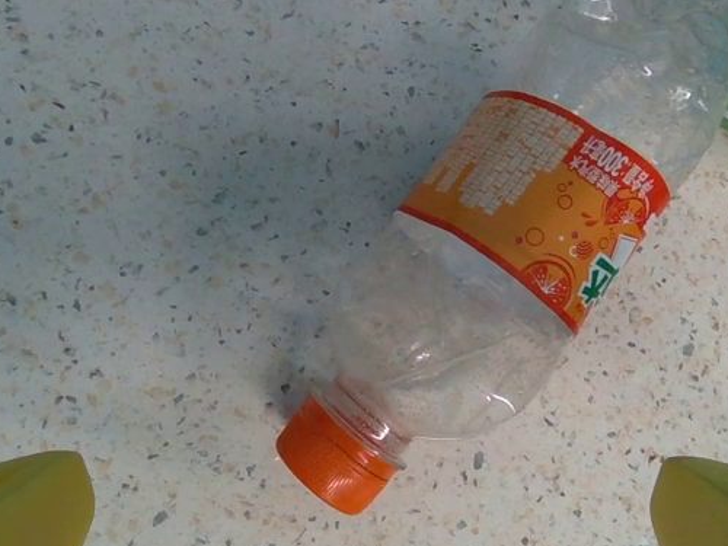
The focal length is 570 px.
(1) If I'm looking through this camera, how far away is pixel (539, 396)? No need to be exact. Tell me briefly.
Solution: About 18 centimeters from the camera.
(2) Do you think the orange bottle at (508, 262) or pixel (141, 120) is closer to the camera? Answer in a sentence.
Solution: The orange bottle at (508, 262) is nearer the lens.
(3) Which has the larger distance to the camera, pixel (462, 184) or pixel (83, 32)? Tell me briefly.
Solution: Pixel (83, 32).
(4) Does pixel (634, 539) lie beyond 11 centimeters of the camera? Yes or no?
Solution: yes
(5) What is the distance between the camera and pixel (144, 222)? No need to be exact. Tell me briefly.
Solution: Roughly 16 centimeters.
